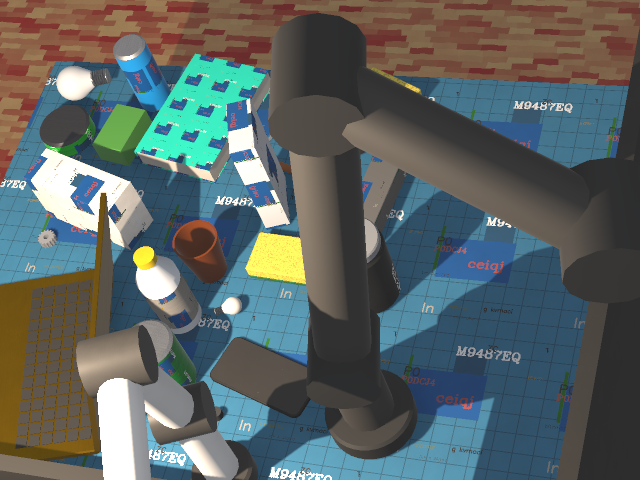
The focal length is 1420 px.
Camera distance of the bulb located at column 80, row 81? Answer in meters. 2.29 metres.
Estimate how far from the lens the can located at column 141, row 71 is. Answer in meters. 2.19 metres.
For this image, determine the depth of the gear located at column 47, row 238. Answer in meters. 2.17 metres.
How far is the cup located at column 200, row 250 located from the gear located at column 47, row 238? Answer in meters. 0.26 metres.
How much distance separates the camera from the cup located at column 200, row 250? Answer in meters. 2.07 metres.
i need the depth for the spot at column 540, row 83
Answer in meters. 2.11 metres.
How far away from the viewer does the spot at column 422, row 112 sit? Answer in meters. 1.27 metres.
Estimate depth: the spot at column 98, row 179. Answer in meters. 2.09 metres.
